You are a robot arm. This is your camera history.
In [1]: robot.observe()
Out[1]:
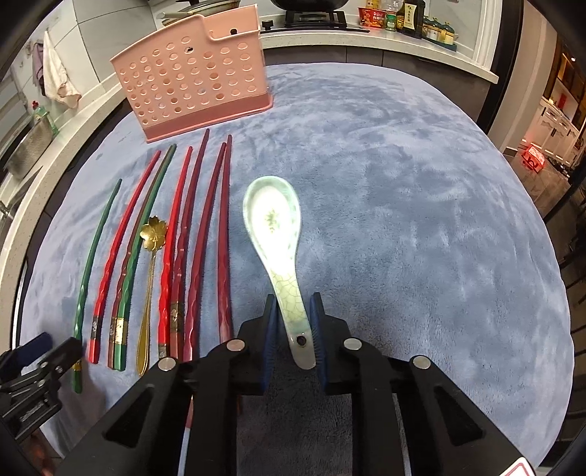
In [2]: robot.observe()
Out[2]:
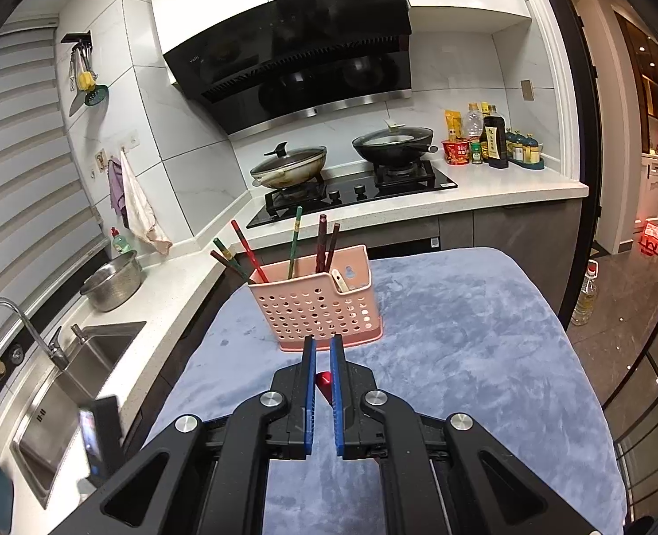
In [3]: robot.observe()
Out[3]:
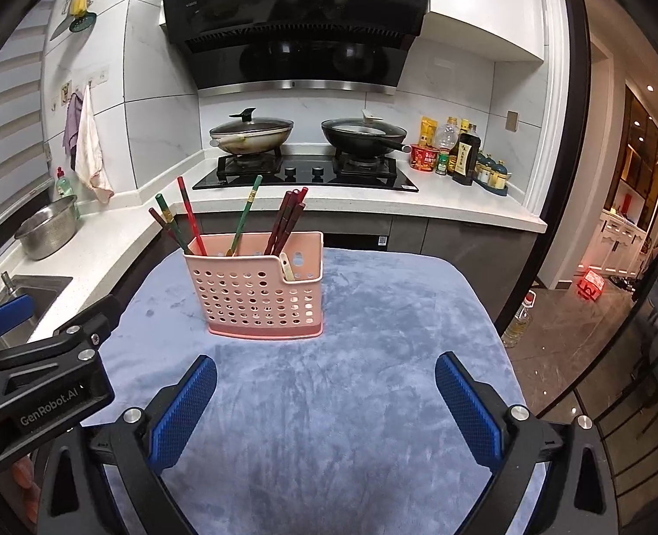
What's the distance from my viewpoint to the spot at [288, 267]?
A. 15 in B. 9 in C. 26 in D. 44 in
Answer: A
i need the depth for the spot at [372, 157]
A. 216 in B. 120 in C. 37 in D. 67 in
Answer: C
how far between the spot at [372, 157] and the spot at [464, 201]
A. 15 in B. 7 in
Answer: A
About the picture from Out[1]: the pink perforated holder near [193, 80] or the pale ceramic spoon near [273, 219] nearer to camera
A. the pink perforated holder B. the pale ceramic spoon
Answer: B
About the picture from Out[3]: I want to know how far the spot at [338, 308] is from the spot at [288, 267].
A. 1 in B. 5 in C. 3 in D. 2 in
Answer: B
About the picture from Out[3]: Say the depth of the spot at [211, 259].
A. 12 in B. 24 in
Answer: A
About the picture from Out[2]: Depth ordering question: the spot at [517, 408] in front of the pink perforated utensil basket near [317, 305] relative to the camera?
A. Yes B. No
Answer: A
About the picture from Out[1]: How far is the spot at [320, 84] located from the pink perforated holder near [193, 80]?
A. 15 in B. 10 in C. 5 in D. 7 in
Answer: D
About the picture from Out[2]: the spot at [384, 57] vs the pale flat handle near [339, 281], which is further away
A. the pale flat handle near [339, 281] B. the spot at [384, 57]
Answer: B
